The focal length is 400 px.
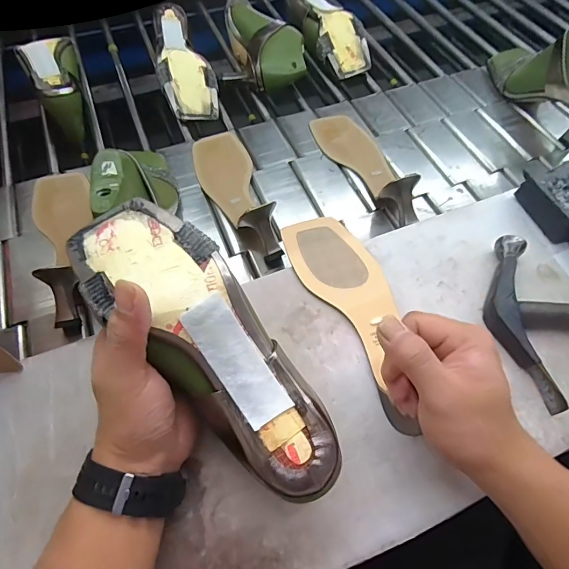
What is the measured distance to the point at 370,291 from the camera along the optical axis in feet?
1.313

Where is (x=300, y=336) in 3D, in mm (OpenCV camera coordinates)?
(15, 49, 375)

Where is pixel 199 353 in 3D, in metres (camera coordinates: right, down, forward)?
(-0.053, 0.043, 0.250)

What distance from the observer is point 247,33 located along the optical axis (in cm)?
67.7

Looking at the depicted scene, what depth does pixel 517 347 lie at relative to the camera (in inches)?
14.22

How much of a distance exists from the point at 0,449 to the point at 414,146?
0.605m

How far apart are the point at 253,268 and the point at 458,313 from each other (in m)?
0.229

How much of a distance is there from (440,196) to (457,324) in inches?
12.31

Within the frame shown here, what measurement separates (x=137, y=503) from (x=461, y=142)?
24.55 inches

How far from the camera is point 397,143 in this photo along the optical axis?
60.2cm

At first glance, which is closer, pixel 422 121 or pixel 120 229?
pixel 120 229

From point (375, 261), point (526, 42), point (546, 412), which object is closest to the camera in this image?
point (546, 412)

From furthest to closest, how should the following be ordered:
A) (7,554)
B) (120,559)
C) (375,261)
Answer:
(375,261) → (7,554) → (120,559)

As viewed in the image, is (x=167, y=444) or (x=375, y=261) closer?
(x=167, y=444)

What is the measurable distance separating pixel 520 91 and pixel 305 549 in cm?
68.4

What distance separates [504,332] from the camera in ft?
1.205

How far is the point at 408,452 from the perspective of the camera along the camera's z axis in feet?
1.076

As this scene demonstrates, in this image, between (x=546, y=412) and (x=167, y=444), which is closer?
(x=167, y=444)

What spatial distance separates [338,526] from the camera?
30.2 centimetres

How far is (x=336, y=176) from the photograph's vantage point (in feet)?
1.862

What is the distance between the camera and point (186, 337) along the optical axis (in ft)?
0.813

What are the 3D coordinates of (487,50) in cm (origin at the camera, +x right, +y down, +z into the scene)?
(37.5, -43.1, 76.0)

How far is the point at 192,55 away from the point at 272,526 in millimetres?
630
